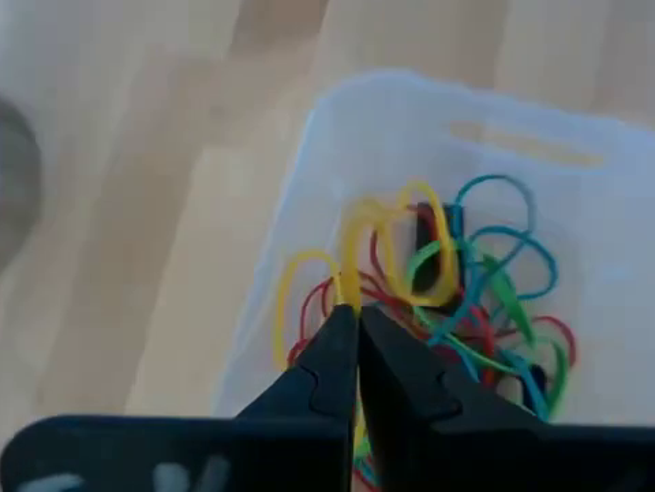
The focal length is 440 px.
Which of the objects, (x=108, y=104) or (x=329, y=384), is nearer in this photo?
(x=329, y=384)

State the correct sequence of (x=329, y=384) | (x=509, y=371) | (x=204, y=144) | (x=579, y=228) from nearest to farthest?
(x=329, y=384)
(x=509, y=371)
(x=579, y=228)
(x=204, y=144)

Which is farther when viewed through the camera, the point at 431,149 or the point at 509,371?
the point at 431,149

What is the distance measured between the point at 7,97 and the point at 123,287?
14.2 cm

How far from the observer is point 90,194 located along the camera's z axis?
238mm

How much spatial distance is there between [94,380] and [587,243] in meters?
0.253

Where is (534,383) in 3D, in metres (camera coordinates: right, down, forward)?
(0.088, 0.059, 0.192)

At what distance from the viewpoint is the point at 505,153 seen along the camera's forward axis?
0.225 metres

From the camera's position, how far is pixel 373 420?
3.41 inches

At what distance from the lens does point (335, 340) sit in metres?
0.084

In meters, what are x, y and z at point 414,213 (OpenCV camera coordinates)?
(0.042, -0.016, 0.221)

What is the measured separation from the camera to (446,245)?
0.682 ft

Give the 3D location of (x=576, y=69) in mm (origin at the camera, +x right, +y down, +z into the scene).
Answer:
(125, -89, 230)

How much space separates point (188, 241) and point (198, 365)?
0.210ft

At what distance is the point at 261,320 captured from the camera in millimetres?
218

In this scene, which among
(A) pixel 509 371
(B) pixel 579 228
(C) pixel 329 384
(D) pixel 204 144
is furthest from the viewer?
(D) pixel 204 144

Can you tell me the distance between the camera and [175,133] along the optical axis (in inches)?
9.47

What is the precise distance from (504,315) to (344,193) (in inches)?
3.74

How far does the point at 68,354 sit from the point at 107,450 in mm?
228

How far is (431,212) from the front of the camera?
0.712 feet

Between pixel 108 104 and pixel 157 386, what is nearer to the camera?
pixel 157 386

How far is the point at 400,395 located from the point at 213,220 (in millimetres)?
180

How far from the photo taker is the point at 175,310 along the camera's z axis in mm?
223
